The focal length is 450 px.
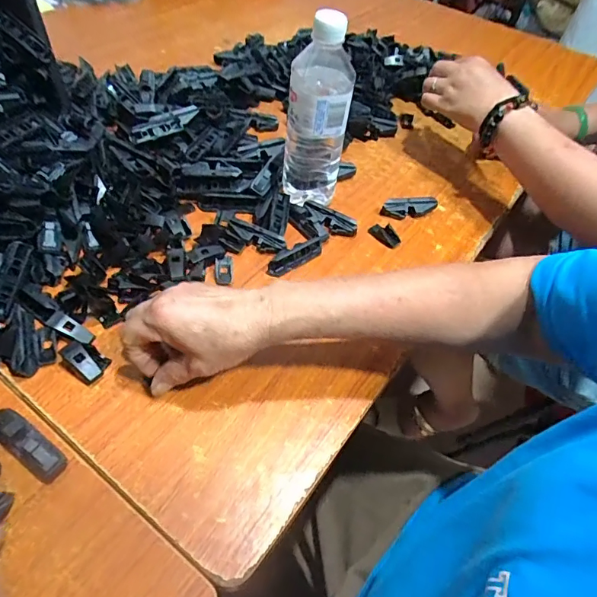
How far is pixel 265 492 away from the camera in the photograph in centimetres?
35.1

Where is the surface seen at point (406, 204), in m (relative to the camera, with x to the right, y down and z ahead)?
(0.137, -0.120, 0.568)

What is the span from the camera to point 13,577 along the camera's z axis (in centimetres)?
30.3

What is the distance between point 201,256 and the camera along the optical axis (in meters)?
0.484

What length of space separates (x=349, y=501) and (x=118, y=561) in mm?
250

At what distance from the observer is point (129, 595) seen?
0.299m

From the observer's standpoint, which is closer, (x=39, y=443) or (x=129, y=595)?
(x=129, y=595)

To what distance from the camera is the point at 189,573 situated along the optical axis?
309 millimetres

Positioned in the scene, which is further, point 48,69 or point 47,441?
point 48,69

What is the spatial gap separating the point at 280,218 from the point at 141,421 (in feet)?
0.898

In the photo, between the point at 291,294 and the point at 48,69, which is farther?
the point at 48,69

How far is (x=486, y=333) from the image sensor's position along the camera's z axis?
1.132 feet

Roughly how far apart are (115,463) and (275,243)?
27.4cm

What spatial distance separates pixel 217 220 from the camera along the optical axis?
0.539m

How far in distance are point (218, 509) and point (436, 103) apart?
0.559 m

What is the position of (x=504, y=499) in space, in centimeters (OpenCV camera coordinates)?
(11.6, 11.3, 25.0)

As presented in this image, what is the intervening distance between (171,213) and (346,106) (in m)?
0.229

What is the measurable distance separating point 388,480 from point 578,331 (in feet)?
0.863

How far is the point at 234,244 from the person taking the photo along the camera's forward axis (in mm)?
512

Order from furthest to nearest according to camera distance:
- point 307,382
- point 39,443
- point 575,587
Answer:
point 307,382, point 39,443, point 575,587

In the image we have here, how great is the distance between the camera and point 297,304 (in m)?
0.343

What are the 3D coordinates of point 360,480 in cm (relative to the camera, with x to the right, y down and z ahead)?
(6.8, 19.9, 48.7)

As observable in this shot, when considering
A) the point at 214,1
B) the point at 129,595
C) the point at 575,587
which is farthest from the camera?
the point at 214,1
